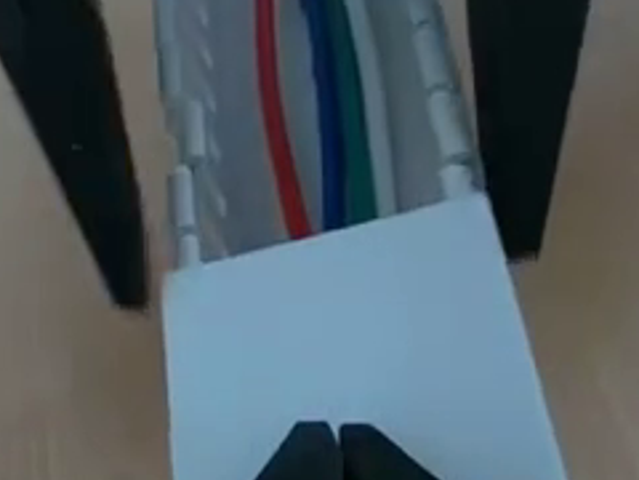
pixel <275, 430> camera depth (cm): 10.5
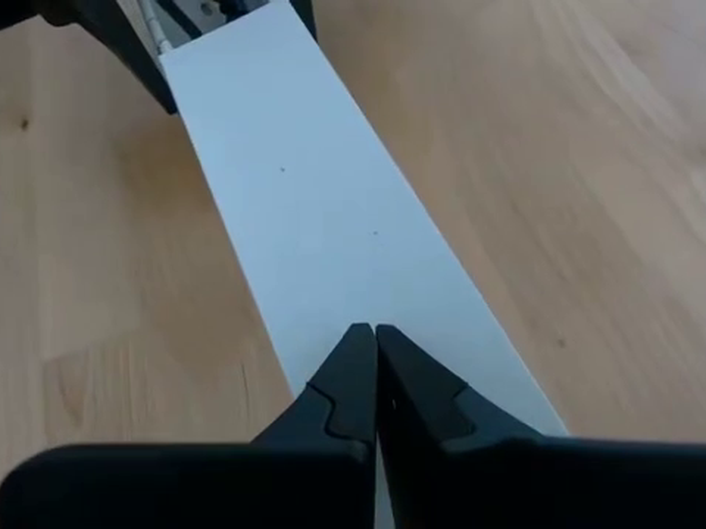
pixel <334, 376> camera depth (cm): 7.7
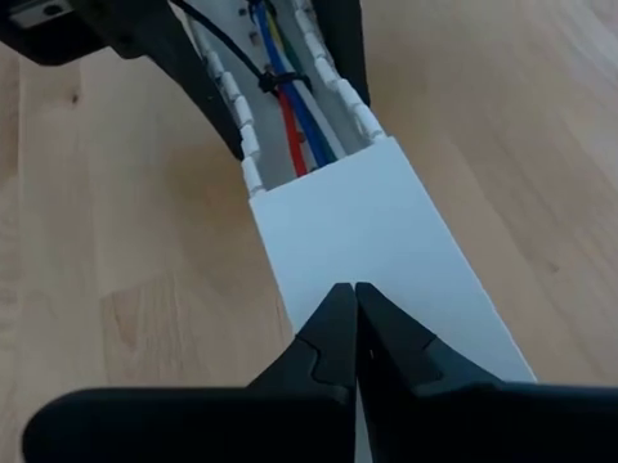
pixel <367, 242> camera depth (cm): 10.8
